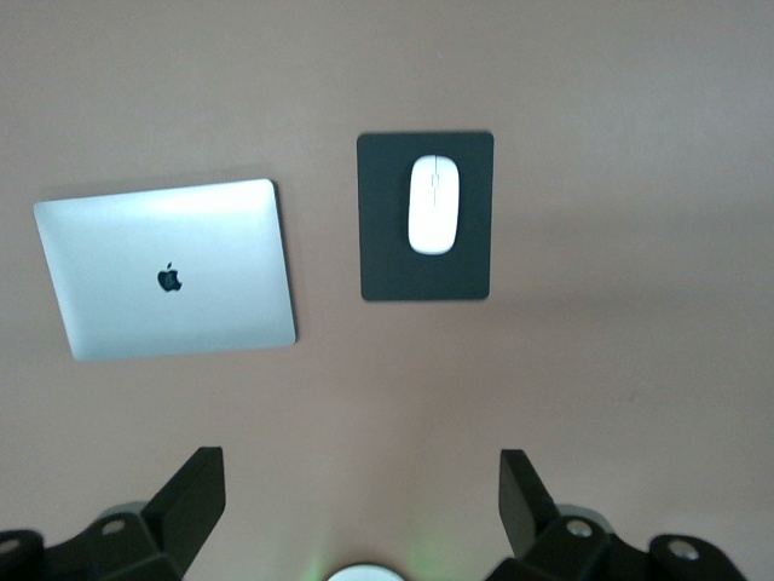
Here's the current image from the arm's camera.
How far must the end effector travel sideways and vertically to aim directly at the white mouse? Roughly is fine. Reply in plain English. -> Slide 6 cm right and 14 cm up.
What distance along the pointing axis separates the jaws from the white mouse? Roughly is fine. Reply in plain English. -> I'd say 40 cm.
